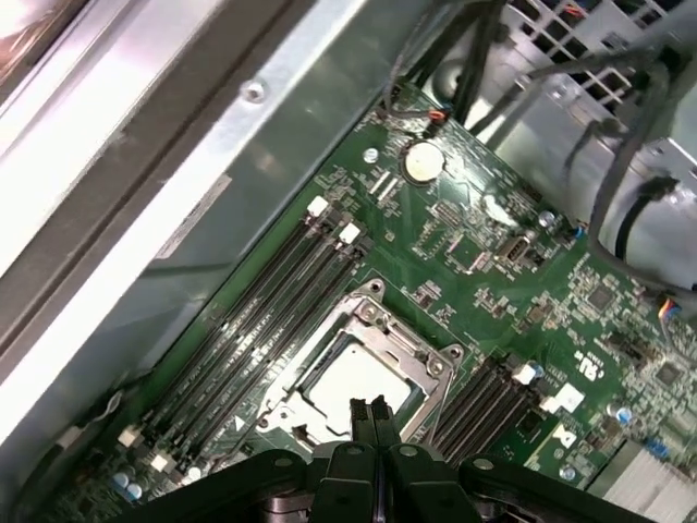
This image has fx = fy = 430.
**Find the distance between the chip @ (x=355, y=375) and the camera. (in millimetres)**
roughly 223 millimeters

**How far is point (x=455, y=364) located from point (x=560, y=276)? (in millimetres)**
roughly 75 millimeters

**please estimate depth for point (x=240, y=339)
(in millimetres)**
roughly 227 millimeters

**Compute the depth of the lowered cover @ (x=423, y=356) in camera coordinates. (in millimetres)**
roughly 229 millimeters

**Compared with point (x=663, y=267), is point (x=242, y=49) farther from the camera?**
nope

